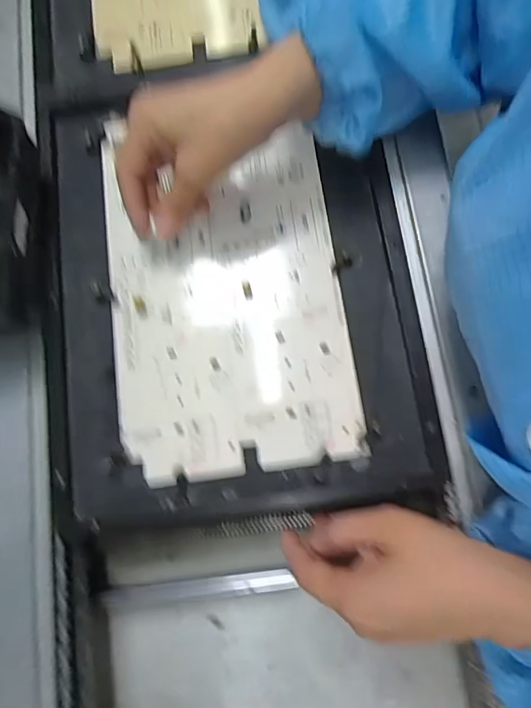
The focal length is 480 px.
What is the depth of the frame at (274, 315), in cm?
37.0
